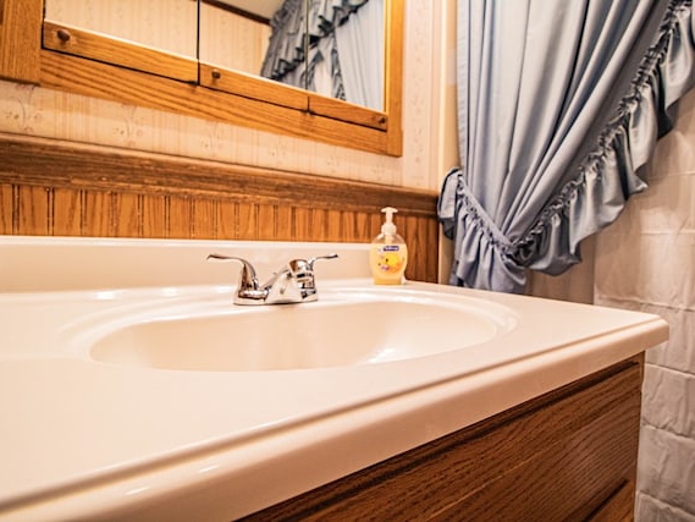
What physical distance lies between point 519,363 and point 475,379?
59 millimetres

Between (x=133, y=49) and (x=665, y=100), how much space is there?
37.5 inches

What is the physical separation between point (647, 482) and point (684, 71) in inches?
31.3

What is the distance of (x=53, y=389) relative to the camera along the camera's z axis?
233mm

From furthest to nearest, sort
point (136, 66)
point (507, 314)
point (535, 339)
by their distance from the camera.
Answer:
point (136, 66) > point (507, 314) > point (535, 339)

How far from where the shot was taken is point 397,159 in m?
1.00

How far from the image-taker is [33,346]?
12.6 inches

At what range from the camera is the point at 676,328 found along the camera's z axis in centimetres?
77

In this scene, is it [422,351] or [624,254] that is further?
[624,254]

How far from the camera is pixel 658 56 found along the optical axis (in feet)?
2.44

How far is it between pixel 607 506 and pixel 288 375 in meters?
0.45

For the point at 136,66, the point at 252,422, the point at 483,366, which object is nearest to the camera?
the point at 252,422

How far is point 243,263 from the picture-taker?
63cm

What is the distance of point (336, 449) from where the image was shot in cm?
21

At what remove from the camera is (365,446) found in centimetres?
22

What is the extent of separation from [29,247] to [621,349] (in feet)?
2.49

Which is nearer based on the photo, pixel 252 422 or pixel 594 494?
pixel 252 422

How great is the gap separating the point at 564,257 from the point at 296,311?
622 mm

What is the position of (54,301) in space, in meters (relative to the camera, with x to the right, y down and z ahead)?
(-0.40, 0.05, 0.54)

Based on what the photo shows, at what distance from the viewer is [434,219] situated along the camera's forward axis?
3.52 ft

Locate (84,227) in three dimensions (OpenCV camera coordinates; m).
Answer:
(-0.41, -0.05, 0.62)

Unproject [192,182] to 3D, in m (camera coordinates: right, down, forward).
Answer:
(-0.27, -0.14, 0.69)

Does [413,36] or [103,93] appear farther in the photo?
[413,36]
